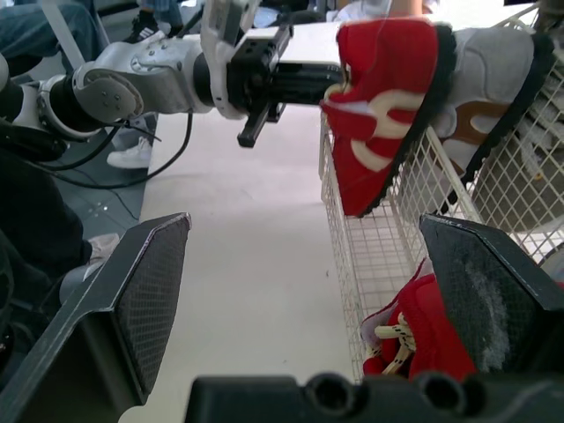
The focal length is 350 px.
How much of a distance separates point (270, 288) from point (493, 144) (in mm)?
209

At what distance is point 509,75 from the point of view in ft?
0.657

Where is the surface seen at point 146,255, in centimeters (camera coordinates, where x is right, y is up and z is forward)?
(-2.8, -0.9, 7.1)

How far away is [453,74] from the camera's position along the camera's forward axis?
0.675ft

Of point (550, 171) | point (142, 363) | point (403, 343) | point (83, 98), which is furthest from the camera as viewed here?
point (83, 98)

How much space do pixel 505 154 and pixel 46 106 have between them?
1.311 feet

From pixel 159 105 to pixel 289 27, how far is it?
0.133 meters

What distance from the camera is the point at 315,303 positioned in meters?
0.303

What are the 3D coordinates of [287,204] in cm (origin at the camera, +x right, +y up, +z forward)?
(0.7, 0.7, 37.6)

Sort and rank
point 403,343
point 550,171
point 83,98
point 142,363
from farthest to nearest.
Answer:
point 83,98 → point 550,171 → point 403,343 → point 142,363

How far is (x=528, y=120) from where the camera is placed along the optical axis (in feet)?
0.750

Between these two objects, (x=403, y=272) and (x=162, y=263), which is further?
(x=403, y=272)

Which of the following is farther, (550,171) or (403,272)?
(403,272)

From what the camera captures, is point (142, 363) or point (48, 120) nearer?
point (142, 363)

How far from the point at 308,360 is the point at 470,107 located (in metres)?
0.216

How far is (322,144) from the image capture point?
12.36 inches

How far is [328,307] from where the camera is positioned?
300mm

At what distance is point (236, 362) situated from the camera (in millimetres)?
276

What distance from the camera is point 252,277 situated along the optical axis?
322 mm

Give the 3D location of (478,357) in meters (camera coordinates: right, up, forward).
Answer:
(0.043, -0.032, 0.073)

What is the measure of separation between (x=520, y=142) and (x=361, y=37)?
5.47 inches

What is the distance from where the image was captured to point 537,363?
61 mm

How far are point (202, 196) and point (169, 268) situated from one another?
1.027 ft
